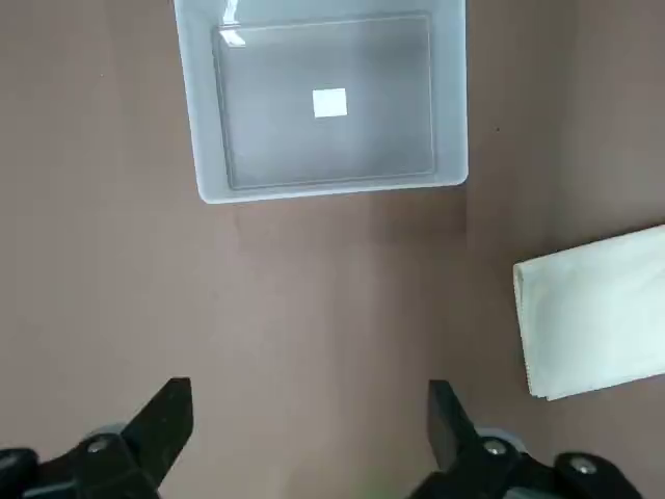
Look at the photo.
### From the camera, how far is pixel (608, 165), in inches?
22.7 in or so.

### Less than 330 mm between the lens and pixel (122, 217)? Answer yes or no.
No.

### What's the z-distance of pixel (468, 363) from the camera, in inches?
The depth is 24.7 in.

